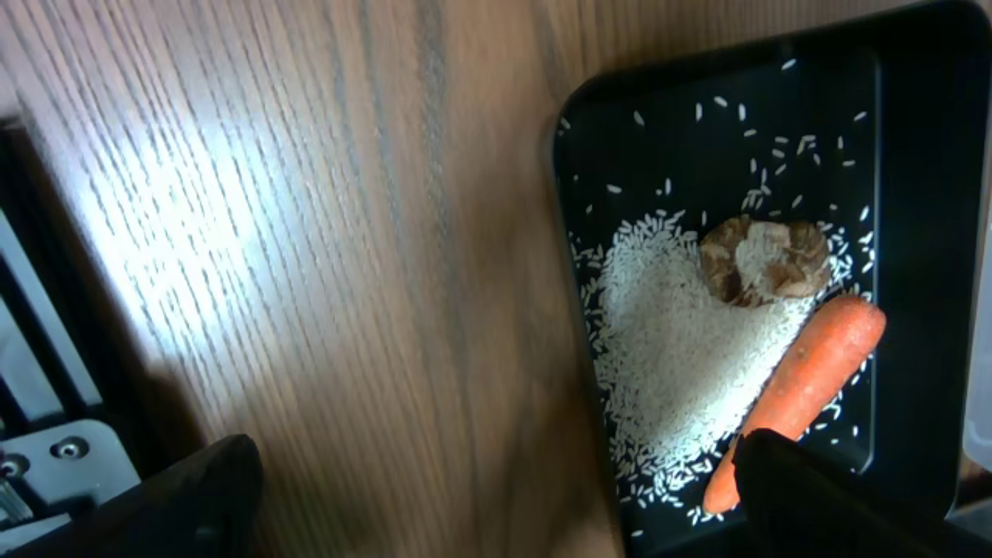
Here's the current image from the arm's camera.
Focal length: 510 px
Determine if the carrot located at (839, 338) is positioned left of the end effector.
No
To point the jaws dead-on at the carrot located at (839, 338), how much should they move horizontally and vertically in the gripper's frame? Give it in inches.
6.4 to the right; 2.3 down
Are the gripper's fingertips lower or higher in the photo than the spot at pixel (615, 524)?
Higher
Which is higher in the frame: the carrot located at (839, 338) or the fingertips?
The carrot located at (839, 338)
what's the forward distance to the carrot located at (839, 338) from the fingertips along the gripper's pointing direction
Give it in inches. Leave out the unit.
5.2
